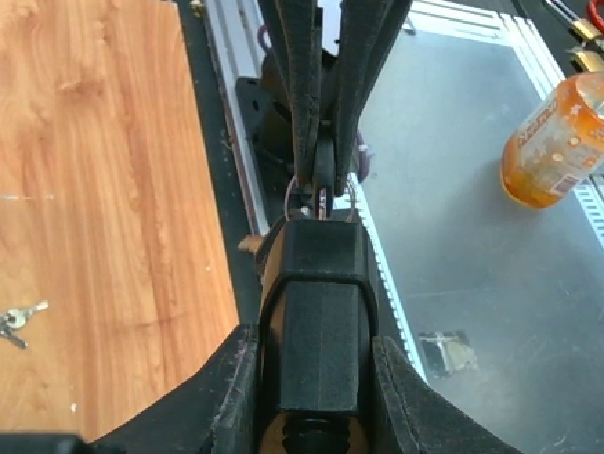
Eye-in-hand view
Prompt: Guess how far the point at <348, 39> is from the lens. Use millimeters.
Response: 163

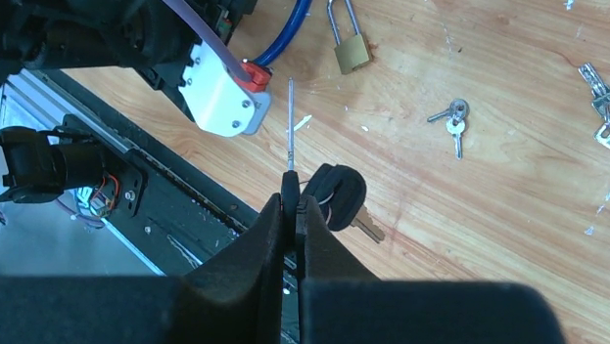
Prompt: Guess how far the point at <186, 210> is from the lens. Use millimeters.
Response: 526

